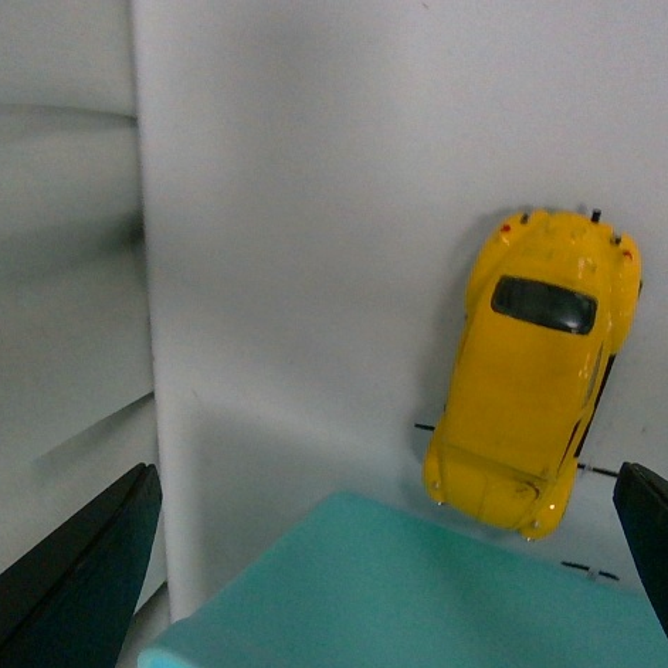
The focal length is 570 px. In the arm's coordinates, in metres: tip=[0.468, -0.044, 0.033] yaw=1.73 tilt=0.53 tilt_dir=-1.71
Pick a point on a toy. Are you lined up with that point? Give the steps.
Toy: pixel (533, 366)
Spot straight below the gripper: (482, 346)
Gap right in the picture ~ 0.015 m
Gap up in the picture ~ -0.002 m
Picture right, in the arm's axes = (cos(yaw), sin(yaw)) = (cos(1.73), sin(1.73)) = (-0.159, 0.987)
Picture up, in the arm's axes = (-sin(yaw), cos(yaw)) = (-0.987, -0.159)
Move = gap right * picture right + gap up * picture up = 0.015 * (-0.159, 0.987) + (-0.002) * (-0.987, -0.159) = (0.000, 0.015) m
Goal = tip + move = (0.468, -0.044) + (0.000, 0.015) = (0.468, -0.029) m
Distance to move = sqrt(0.000**2 + 0.015**2) = 0.015 m
Lined up (within 0.02 m)? 0.015 < 0.02, so yes
